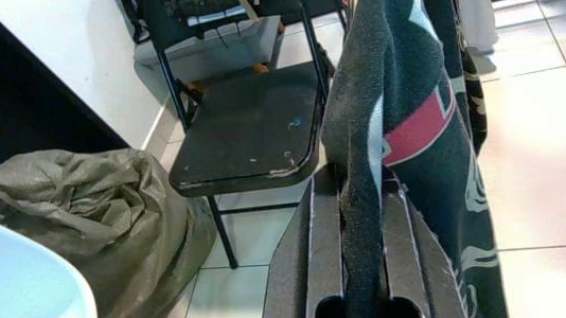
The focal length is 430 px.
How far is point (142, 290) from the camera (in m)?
1.022
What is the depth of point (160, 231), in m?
1.054
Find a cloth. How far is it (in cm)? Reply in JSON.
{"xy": [106, 210], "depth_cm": 99.9}
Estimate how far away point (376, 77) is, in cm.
8.6
